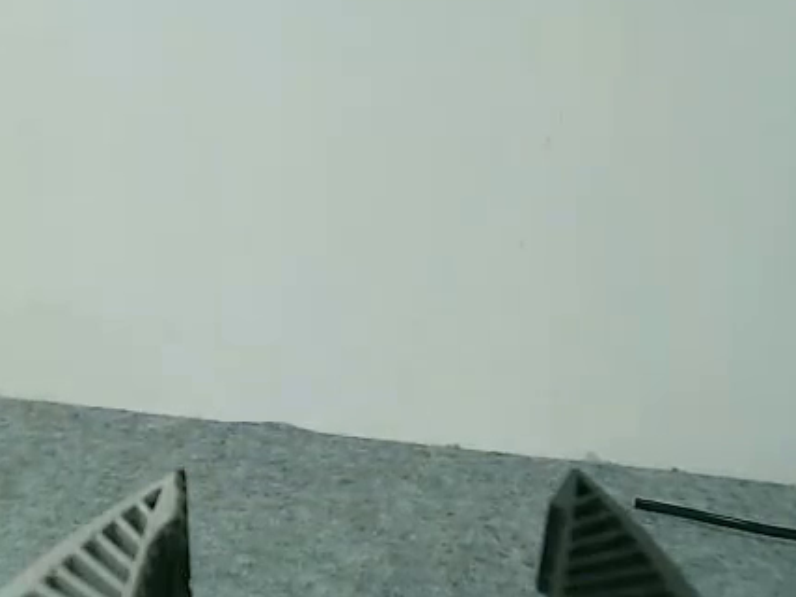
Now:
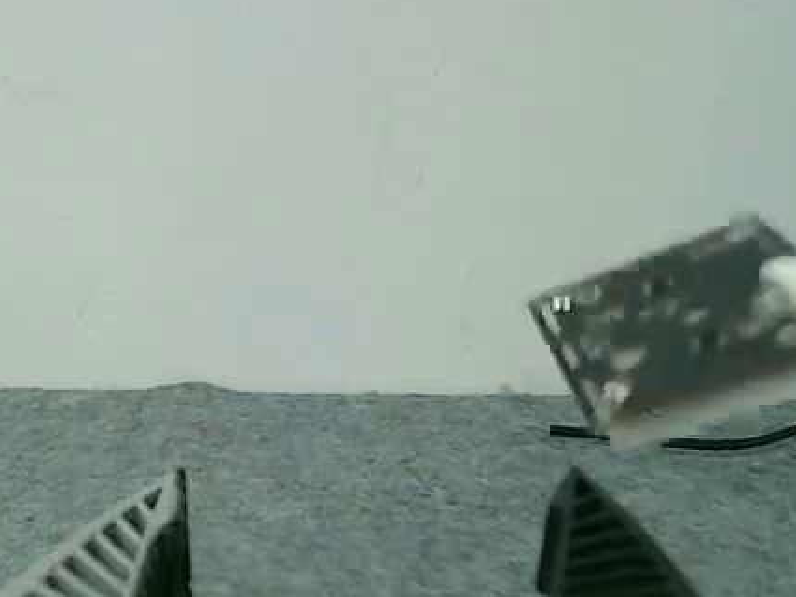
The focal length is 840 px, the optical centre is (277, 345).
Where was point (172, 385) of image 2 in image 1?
[256, 422]
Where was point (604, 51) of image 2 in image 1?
[720, 131]
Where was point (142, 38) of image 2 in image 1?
[265, 88]
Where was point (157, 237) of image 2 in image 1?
[257, 276]
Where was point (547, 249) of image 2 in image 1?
[644, 320]
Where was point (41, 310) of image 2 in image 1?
[140, 336]
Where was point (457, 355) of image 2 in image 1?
[543, 418]
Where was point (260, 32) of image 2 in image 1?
[377, 90]
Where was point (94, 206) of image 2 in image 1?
[201, 241]
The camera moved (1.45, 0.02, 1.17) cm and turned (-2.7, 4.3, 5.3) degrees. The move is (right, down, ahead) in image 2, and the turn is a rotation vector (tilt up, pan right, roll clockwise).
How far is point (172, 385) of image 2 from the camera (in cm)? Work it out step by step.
Match in image 1: (256, 422)
Lens distortion: small
With the camera's turn undone = (256, 422) rotated by (2.7, -4.3, -5.3) degrees = (198, 387)
Disparity in x = 198 - 172 = 26 px
Pixels from centre = 198 - 277 = -79 px
Depth = (focal length * move right - pixels from centre * move ahead) / disparity = (840 * 1.45 - (-79) * 1.17) / 26 = (1218 - (-92.43)) / 26 = 1310.43 / 26 = 50.4 cm
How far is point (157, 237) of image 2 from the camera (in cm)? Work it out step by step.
Match in image 1: (257, 276)
Lens distortion: small
With the camera's turn undone = (257, 276) rotated by (2.7, -4.3, -5.3) degrees = (185, 241)
Disparity in x = 185 - 157 = 28 px
Pixels from centre = 185 - 277 = -92 px
Depth = (focal length * move right - pixels from centre * move ahead) / disparity = (840 * 1.45 - (-92) * 1.17) / 28 = (1218 - (-107.64)) / 28 = 1325.64 / 28 = 47.3 cm
